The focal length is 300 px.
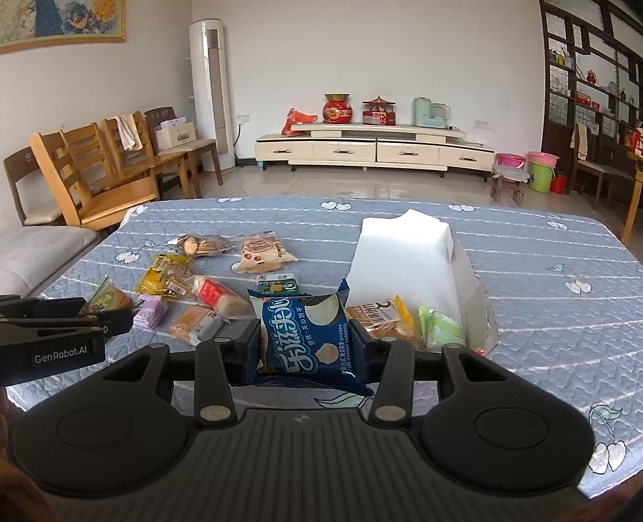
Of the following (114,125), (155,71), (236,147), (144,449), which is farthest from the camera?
(236,147)

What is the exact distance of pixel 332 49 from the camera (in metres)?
2.186

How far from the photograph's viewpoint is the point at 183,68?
2391 mm

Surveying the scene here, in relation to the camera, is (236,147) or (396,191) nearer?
(396,191)

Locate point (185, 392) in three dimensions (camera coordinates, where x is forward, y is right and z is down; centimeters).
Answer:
(25.0, -11.4, 13.2)

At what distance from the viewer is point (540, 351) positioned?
9.97 inches

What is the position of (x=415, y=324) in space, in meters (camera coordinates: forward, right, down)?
(0.317, 0.124, 0.079)

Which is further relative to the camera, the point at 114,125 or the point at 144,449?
the point at 114,125

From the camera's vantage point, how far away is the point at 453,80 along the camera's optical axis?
6.615ft

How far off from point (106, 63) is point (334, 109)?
6.377ft

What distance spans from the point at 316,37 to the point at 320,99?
0.602 metres

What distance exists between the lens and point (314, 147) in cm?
248.1

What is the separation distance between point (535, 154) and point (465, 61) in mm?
1013

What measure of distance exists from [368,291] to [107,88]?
7.921 feet

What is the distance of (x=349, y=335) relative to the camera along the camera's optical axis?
0.362 ft

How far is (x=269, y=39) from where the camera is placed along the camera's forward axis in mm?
2260

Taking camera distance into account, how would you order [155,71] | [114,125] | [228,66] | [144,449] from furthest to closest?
[228,66]
[155,71]
[114,125]
[144,449]

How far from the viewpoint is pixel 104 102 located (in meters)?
1.672

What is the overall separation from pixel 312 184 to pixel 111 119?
1693 mm

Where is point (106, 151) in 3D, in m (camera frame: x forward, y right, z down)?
(1.717, -1.416, -0.731)

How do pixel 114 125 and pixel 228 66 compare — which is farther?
pixel 228 66

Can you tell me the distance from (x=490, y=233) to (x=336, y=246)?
0.300 m

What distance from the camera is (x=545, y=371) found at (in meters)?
0.228
